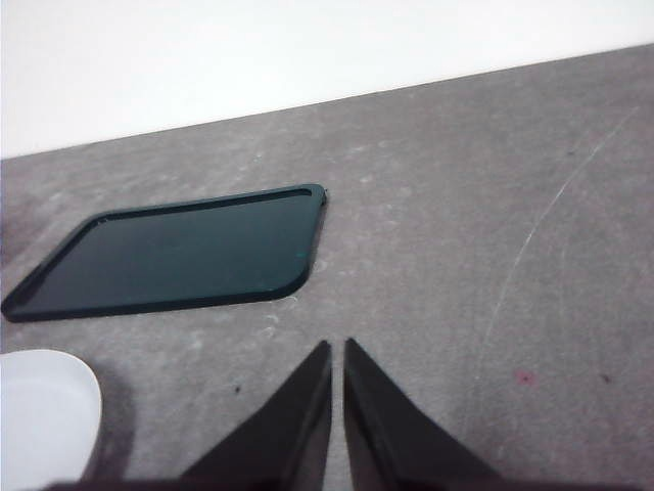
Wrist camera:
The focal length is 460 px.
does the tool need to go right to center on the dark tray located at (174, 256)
No

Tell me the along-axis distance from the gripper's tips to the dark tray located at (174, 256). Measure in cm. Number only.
27

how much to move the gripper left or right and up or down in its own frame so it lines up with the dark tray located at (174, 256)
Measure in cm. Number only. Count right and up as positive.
-14, -8

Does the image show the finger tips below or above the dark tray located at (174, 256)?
Below

